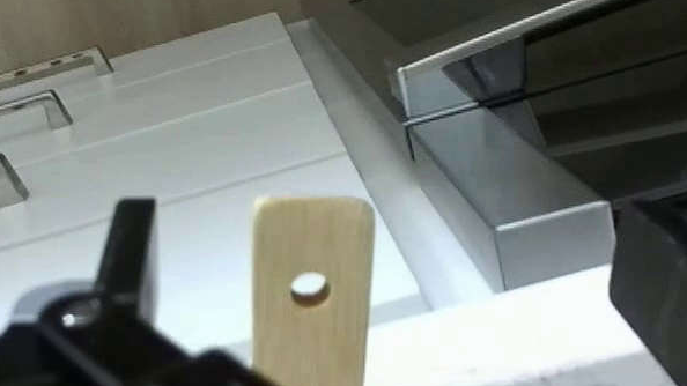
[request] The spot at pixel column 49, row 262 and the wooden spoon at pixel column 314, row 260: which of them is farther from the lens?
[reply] spot at pixel column 49, row 262
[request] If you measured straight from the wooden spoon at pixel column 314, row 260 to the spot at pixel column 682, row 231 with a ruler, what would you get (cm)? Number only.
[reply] 6.7
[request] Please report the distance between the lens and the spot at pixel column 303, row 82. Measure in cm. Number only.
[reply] 60.5
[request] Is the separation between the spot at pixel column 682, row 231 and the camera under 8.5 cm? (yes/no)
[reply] no
